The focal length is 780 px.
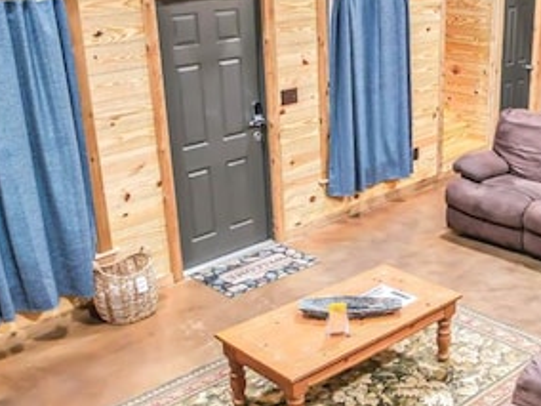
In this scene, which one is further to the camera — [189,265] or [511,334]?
[189,265]

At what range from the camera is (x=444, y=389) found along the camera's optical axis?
3849 mm

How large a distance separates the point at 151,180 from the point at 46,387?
1.42m

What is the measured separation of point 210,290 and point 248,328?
56.0 inches

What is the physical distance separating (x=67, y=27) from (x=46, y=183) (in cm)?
84

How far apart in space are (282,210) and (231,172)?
54 centimetres

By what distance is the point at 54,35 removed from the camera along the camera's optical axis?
14.2ft

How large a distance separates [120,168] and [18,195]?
680mm

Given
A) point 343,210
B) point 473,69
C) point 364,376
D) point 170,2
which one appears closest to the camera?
point 364,376

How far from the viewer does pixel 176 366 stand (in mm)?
4329

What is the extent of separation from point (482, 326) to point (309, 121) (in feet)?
6.96

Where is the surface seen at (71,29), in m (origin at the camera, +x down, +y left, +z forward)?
(-0.92, 1.04, 4.46)

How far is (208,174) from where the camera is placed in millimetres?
5372

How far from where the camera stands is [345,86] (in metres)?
5.78

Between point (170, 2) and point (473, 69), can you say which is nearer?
point (170, 2)

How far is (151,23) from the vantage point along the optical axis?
477 cm

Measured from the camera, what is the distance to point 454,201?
18.6 ft

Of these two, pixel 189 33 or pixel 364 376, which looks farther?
pixel 189 33

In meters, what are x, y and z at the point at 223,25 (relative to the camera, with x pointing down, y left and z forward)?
(-1.14, 0.28, 5.20)

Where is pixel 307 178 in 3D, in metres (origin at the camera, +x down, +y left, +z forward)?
(-0.19, -0.29, 5.92)

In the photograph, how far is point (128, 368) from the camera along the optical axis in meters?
4.35

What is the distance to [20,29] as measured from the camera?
4214mm

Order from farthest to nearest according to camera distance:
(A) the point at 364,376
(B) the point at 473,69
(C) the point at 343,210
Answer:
1. (B) the point at 473,69
2. (C) the point at 343,210
3. (A) the point at 364,376
